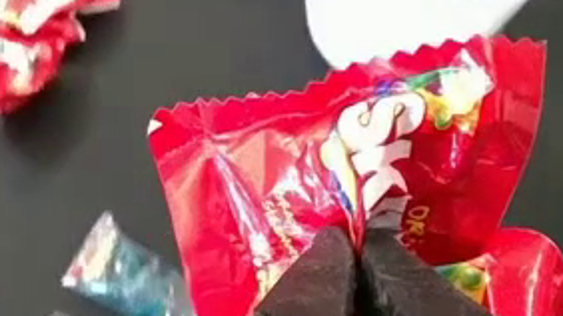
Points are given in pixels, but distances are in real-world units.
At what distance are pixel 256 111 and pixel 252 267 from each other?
2.7 cm

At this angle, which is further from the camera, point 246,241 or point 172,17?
point 172,17

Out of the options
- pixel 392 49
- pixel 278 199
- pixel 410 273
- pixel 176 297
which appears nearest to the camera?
pixel 410 273

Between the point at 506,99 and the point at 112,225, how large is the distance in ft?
0.817

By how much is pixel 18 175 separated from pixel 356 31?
189 mm

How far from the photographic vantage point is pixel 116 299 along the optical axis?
11.69 inches

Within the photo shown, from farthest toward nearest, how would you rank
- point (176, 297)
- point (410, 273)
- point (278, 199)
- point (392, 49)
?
point (392, 49)
point (176, 297)
point (278, 199)
point (410, 273)

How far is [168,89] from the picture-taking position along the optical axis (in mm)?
374

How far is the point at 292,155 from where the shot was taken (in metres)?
0.110

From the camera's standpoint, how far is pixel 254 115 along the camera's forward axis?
0.375 feet

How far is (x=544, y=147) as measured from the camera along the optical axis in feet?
1.234

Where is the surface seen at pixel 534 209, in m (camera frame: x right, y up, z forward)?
(0.140, -0.028, 0.353)

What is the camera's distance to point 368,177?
103 millimetres

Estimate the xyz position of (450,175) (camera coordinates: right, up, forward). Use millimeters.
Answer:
(27, -3, 104)

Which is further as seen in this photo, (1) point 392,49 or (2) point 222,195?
(1) point 392,49

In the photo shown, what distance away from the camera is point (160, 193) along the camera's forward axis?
0.338 m

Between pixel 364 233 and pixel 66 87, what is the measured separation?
0.994ft

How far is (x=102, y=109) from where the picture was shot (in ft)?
1.190

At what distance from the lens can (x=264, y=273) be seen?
0.358 feet

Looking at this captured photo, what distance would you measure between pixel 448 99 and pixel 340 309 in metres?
0.041

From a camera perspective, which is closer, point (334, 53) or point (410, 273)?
point (410, 273)

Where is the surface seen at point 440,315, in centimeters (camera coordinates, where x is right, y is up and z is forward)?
(1.8, -1.8, 7.4)

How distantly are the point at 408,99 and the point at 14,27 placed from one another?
33.3 centimetres
